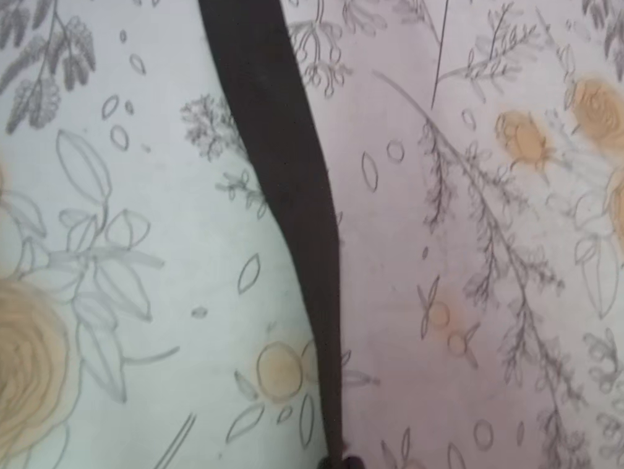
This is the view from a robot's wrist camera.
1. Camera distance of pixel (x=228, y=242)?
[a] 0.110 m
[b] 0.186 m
a
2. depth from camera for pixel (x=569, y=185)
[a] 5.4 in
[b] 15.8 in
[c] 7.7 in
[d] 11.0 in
a
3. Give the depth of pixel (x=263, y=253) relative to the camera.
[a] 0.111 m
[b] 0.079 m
a
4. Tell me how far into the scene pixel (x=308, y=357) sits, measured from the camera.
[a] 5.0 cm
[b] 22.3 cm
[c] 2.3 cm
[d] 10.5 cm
d
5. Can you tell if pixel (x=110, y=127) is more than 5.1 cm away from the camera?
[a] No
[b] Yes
b
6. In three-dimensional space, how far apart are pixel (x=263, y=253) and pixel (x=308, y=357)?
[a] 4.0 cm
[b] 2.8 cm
b
